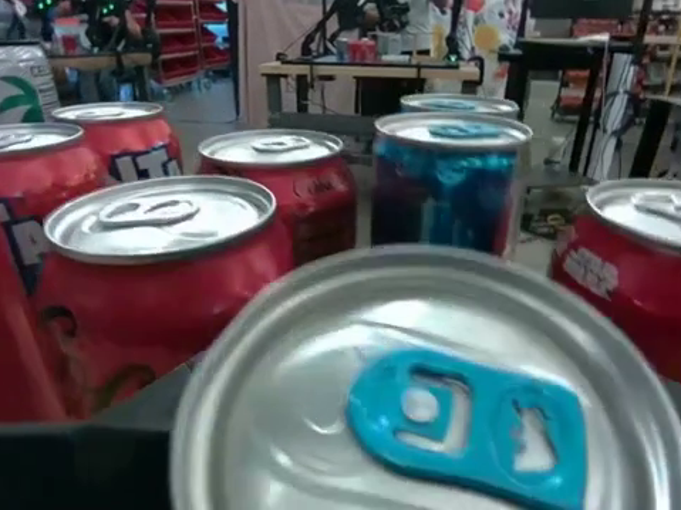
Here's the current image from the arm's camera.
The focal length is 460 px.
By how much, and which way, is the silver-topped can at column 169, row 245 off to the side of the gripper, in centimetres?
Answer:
5.1 cm to the left
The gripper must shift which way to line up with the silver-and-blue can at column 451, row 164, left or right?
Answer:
Right
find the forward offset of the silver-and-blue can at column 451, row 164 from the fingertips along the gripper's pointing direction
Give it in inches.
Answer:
1.6 in
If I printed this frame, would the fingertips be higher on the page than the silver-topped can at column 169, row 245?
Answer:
No
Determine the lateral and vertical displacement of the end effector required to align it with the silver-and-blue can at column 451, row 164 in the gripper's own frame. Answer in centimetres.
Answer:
1.7 cm to the right / 3.2 cm up
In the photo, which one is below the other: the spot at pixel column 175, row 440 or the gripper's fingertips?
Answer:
The spot at pixel column 175, row 440
